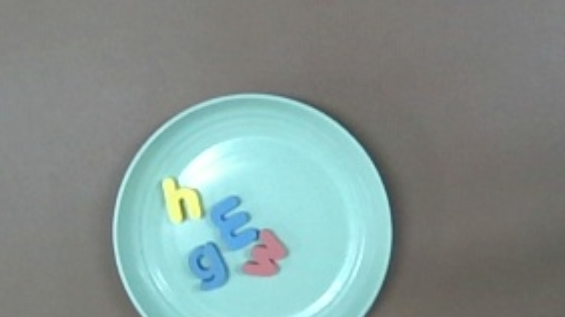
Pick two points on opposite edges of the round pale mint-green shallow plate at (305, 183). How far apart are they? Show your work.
True size: about 20.0 cm
Edges: (113, 232), (391, 232)
Apparent size = 391 - 113 = 278 px
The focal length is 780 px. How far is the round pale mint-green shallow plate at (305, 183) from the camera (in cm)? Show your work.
Depth = focal length * true size / apparent size = 780 * 20.0 / 278 = 56.1 cm
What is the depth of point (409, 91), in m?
0.578
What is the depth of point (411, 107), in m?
0.579
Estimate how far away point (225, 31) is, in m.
0.572
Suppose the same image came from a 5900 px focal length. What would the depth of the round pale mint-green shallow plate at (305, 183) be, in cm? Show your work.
Depth = focal length * true size / apparent size = 5900 * 20.0 / 278 = 424.5 cm
